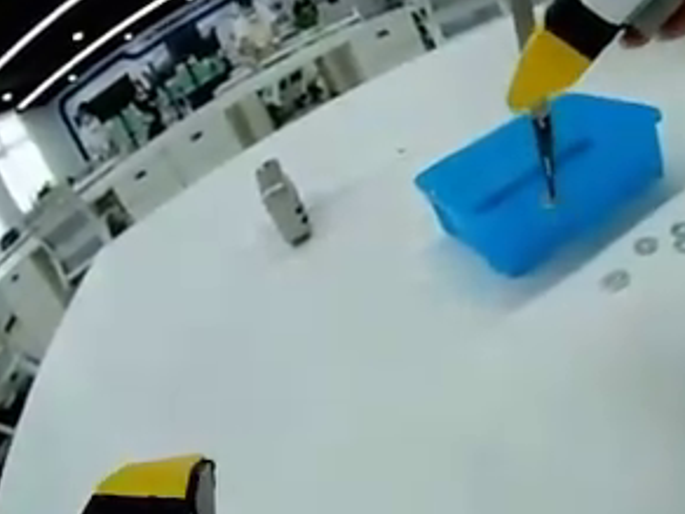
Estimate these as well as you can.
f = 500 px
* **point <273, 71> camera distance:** 114.0 in
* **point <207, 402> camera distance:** 15.0 in
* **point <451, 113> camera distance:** 25.3 in
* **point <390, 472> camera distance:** 9.5 in
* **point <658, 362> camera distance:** 8.0 in
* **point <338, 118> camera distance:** 36.7 in
